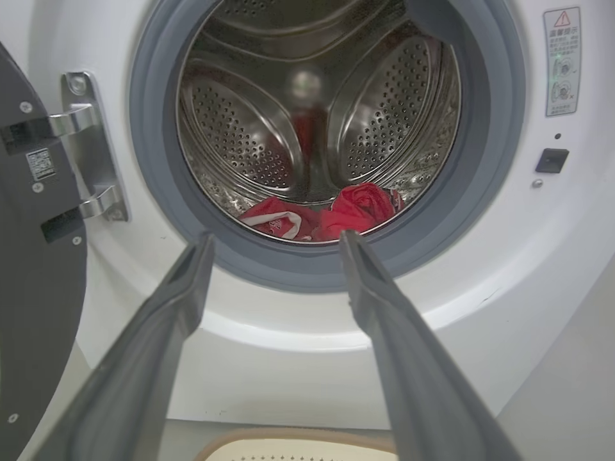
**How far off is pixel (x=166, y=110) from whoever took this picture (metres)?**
I'd estimate 0.268 m.

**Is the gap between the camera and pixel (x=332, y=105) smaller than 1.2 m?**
yes

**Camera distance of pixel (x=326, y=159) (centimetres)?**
70.2 cm, roughly.

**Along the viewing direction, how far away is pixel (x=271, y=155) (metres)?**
About 0.687 m from the camera.

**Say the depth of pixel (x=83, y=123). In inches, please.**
That's 9.6 in.

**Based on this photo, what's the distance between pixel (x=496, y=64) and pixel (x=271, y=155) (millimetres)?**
About 496 mm, straight-line.

